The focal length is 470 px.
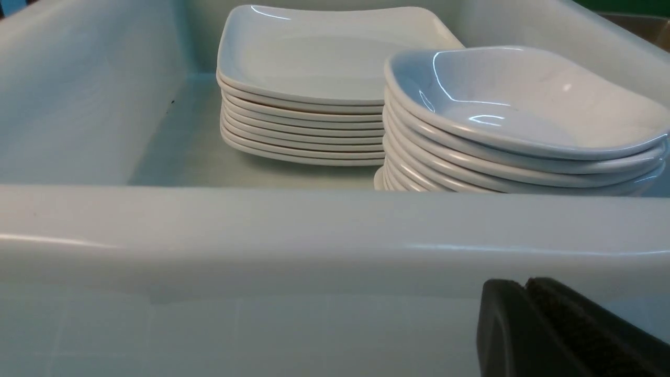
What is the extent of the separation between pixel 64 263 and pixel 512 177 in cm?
15.9

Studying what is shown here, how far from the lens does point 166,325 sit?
0.141 meters

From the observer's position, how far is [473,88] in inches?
10.93

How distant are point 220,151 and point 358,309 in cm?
33.6

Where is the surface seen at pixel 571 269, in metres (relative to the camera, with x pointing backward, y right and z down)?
(-0.133, 0.066, 0.021)

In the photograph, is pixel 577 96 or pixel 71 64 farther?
pixel 71 64

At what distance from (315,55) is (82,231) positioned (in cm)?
37.1

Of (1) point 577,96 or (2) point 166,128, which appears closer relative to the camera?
(1) point 577,96

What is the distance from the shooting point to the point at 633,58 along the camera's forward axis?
29.5 cm

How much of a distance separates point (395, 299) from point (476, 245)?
28 millimetres

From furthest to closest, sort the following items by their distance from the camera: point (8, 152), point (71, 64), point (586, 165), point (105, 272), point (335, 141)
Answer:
point (335, 141)
point (71, 64)
point (8, 152)
point (586, 165)
point (105, 272)

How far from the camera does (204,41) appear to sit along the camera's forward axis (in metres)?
0.576

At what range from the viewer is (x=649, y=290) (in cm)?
13.7

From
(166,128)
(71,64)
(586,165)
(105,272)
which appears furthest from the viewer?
(166,128)

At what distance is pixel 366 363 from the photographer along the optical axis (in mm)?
150

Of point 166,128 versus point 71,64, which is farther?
point 166,128

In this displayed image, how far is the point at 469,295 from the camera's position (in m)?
0.136

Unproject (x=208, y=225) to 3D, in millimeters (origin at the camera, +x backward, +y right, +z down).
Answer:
(-135, -37, 9)

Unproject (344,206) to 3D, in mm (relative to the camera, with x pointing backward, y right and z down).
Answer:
(-143, 2, 4)

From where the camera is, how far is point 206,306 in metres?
0.137

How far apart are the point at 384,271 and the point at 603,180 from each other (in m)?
0.115

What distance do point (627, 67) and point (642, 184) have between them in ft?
0.427

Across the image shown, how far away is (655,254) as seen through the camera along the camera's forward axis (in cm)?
13.4
